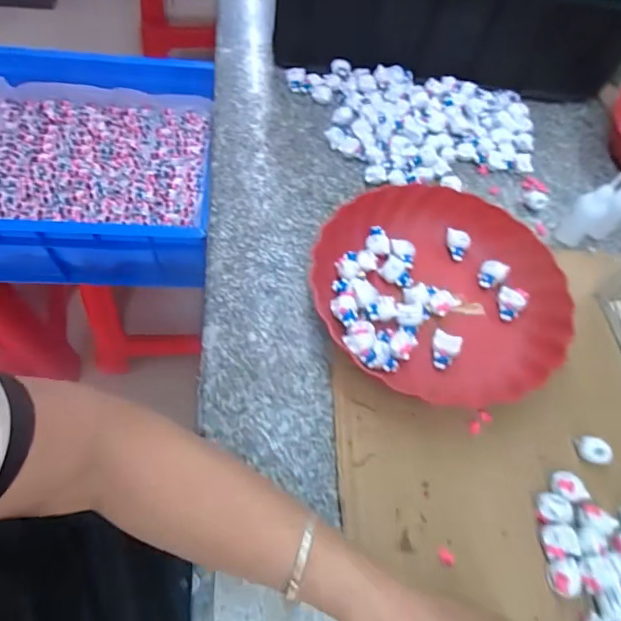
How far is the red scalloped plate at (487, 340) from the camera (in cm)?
46.4
